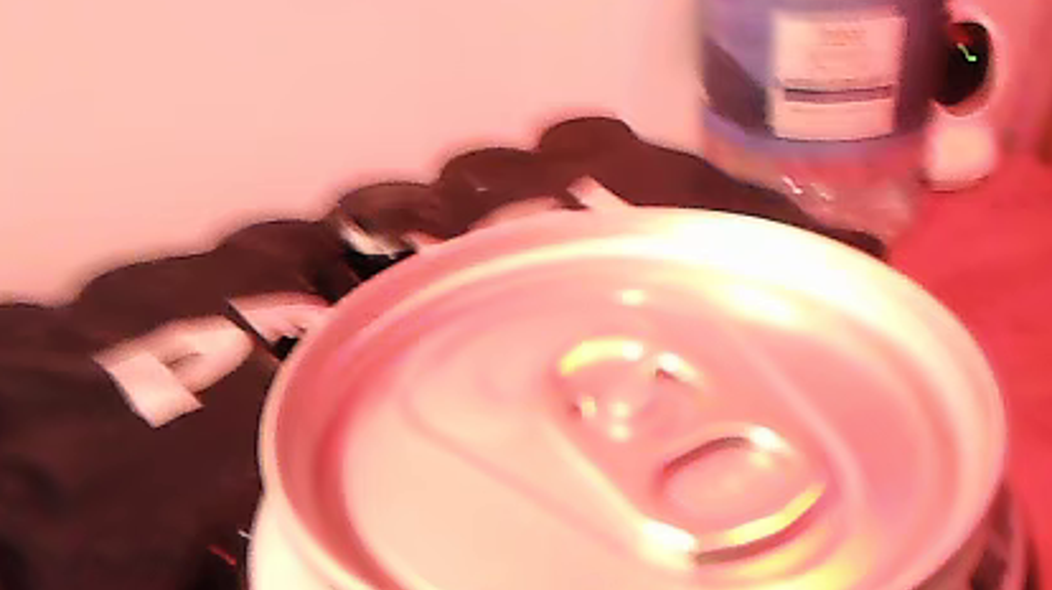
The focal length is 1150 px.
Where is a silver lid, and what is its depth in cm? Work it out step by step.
Pixel: (646, 438)
Opposite edges: (262, 452), (1004, 430)
Size in pixels = √((1004 - 262)² + (452 - 430)²) = 742 px
Actual size ≈ 5.1 cm
Depth = focal length · actual size / size in pixels = 1150 · 5.1 / 742 = 7.9 cm
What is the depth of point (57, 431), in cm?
44.5
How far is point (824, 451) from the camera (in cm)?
8.0
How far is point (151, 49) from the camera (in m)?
0.557
